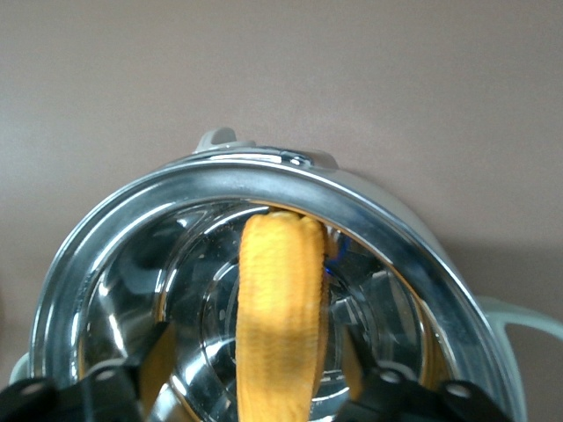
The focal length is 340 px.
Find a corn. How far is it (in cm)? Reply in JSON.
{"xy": [282, 316], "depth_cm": 16.5}
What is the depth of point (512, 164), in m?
0.237
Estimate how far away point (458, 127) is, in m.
0.245
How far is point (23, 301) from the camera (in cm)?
37.0
